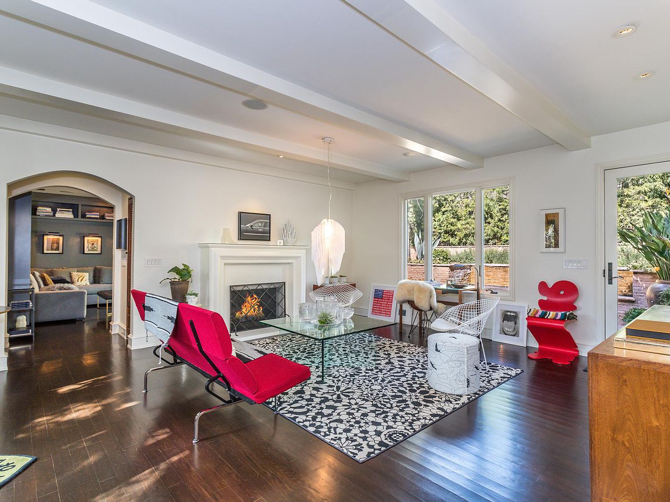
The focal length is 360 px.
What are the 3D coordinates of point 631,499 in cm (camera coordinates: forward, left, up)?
(111, -94, -79)

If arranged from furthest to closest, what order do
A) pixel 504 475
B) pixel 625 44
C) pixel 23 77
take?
pixel 23 77 → pixel 625 44 → pixel 504 475

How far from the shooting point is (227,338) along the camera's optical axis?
2.51 meters

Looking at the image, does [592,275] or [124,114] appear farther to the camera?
[592,275]

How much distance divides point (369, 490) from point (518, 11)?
10.1ft

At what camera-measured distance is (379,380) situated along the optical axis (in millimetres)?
3706

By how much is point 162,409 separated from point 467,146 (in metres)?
4.85

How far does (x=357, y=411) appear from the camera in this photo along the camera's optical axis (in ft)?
9.85

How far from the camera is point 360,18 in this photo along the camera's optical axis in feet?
7.77

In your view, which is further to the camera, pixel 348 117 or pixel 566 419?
pixel 348 117

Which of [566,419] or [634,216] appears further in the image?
[634,216]

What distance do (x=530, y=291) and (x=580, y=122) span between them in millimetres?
2386

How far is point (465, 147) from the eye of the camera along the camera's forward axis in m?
5.19

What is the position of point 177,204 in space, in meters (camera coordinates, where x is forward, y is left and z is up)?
(5.46, 2.34, 0.70)

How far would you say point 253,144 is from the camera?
470 cm

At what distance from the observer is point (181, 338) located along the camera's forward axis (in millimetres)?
3183

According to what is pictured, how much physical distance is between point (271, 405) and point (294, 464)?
3.02 ft

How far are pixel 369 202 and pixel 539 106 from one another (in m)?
4.36

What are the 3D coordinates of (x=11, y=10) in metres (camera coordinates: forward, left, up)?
(2.18, 1.90, 1.42)

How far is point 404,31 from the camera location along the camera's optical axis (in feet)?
7.39

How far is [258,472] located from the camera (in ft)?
7.25

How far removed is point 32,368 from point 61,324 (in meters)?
3.10

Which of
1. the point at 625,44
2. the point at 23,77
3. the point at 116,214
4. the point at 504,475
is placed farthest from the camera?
the point at 116,214
